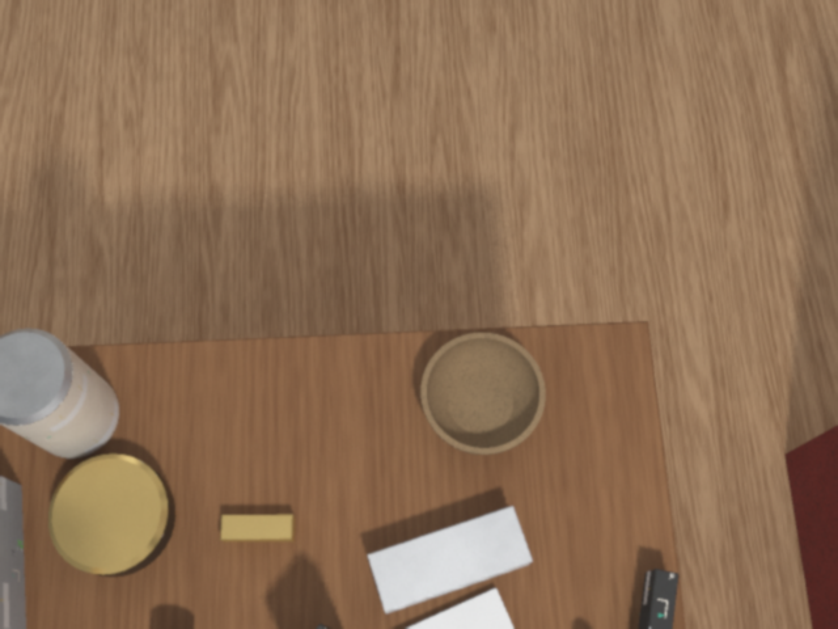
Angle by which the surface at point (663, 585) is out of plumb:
90°
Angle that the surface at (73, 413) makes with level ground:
90°
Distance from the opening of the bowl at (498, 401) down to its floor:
3 cm
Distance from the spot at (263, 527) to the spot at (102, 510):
11 cm
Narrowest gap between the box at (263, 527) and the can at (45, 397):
11 cm
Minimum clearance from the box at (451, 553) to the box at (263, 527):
6 cm
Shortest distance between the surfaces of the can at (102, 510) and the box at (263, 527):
4 cm
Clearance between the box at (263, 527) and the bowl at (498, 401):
12 cm
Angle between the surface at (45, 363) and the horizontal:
0°
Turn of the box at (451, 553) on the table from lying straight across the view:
18°
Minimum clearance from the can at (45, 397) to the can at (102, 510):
1 cm
